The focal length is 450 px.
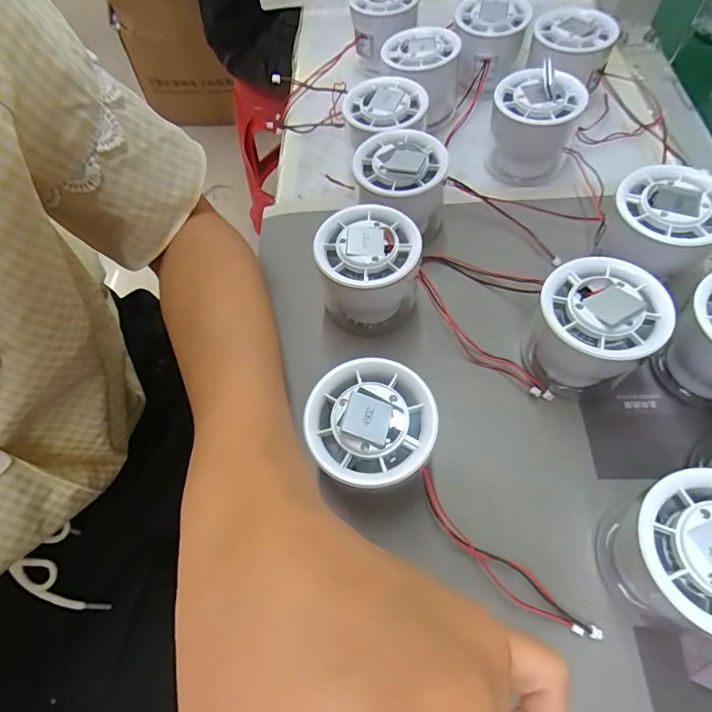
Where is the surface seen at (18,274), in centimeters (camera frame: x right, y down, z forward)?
(-15.1, -3.6, 20.2)

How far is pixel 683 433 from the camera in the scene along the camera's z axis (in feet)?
0.76

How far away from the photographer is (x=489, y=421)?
24.7 cm

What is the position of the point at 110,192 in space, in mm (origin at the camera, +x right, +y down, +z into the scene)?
(-130, -86, 238)

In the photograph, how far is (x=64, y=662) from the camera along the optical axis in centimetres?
34.3

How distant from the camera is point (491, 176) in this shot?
0.34 metres

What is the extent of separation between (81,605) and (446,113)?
1.617 feet

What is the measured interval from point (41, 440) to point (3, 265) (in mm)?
123

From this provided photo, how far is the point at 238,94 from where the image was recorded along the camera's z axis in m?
1.04

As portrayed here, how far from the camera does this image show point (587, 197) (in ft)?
1.03

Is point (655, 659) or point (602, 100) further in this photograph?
point (602, 100)

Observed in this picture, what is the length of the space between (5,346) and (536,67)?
1.182 ft

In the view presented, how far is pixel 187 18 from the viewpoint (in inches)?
55.17

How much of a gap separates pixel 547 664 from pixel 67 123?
28.4cm

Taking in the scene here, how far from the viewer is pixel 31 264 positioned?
0.20 m

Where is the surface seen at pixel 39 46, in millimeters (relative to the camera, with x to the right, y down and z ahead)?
(-134, -131, 191)

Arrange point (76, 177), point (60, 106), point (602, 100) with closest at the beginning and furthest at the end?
point (60, 106) → point (76, 177) → point (602, 100)

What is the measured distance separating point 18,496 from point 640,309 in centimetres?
34.4

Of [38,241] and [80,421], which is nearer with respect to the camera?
[38,241]

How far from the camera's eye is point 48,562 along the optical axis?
34.6 centimetres

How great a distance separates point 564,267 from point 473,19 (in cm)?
24.6

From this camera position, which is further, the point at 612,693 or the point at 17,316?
the point at 17,316

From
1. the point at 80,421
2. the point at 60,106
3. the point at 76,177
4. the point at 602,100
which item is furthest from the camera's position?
the point at 602,100
